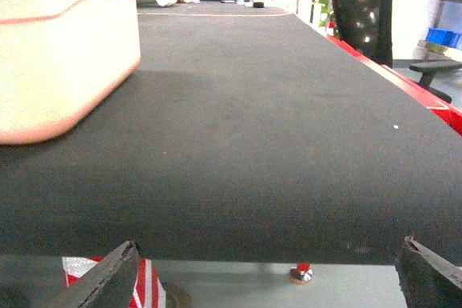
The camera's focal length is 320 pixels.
* **end-effector offset to the box located at (x=58, y=41):** 0.146 metres left; 0.039 metres up; 0.182 metres forward.
